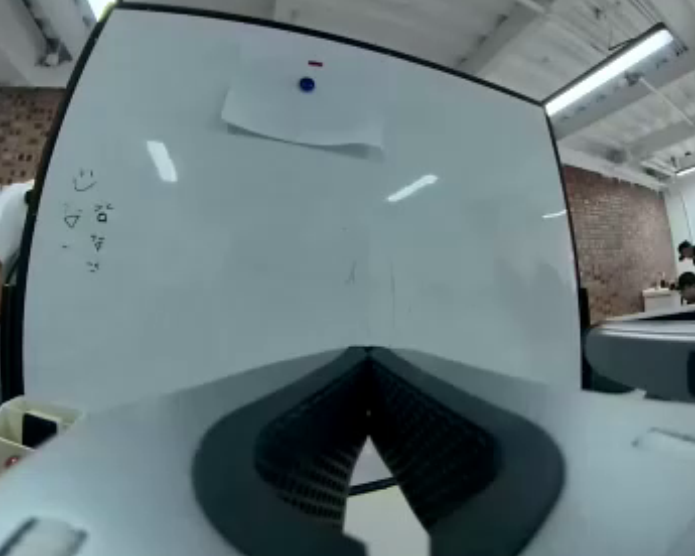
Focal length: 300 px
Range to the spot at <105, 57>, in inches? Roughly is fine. 14 inches.
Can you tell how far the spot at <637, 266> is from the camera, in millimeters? 3385 millimeters.
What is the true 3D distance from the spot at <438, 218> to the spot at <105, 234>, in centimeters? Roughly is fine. 56 centimeters.
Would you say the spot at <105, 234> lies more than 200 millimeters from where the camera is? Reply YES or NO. YES.
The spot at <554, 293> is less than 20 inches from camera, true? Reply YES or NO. NO.
